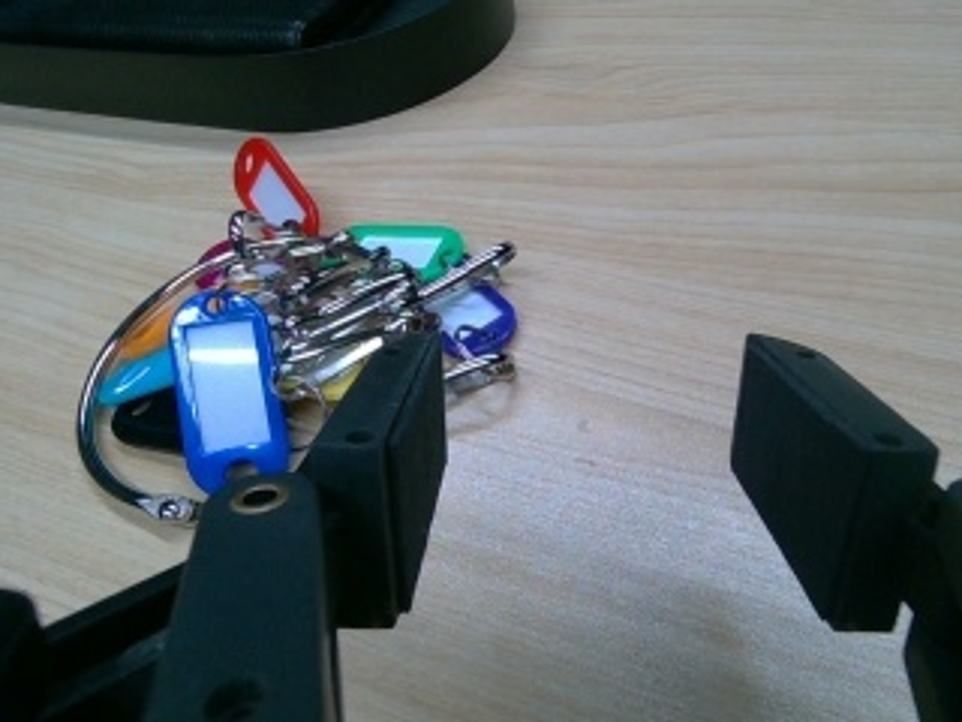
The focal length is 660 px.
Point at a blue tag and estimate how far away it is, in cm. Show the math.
Position in the image: (220, 338)
Edges: (178, 397), (273, 381)
Span in pixels = √((273 - 178)² + (397 - 381)²) = 96 px
Actual span ≈ 2.1 cm
Depth = focal length × actual span / span in pixels = 660 × 2.1 / 96 = 14.4 cm
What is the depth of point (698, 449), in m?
0.14
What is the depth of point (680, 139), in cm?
21.8
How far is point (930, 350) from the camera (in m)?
0.15
